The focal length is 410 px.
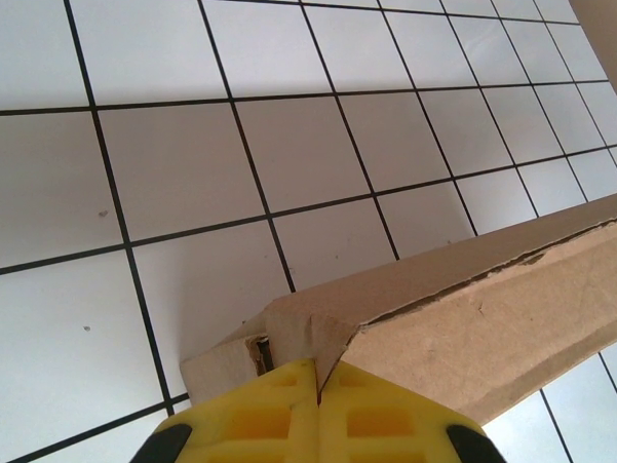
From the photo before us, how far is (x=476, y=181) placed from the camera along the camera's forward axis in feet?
1.349

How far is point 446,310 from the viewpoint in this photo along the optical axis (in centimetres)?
14.3

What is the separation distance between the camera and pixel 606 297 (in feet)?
0.623

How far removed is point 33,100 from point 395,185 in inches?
11.04

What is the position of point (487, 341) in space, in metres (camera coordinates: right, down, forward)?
(0.068, 0.042, 0.153)

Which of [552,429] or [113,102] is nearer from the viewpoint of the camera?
[113,102]

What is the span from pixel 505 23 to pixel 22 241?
0.589 metres

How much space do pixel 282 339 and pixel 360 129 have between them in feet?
0.947

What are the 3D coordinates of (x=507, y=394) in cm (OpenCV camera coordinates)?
(7.9, 6.5, 16.0)

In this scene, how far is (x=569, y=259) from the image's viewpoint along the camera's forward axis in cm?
17.7

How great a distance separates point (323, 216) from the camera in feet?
1.064

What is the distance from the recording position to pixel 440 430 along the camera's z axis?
6.2 cm

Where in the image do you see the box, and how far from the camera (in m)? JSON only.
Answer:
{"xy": [474, 323], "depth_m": 0.149}

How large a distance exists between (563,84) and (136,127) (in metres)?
0.546

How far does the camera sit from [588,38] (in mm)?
625

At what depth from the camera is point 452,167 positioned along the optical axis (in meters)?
0.403

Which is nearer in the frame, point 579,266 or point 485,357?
point 485,357

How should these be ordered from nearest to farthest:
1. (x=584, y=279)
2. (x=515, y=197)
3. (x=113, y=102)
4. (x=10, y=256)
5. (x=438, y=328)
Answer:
(x=438, y=328)
(x=584, y=279)
(x=10, y=256)
(x=113, y=102)
(x=515, y=197)
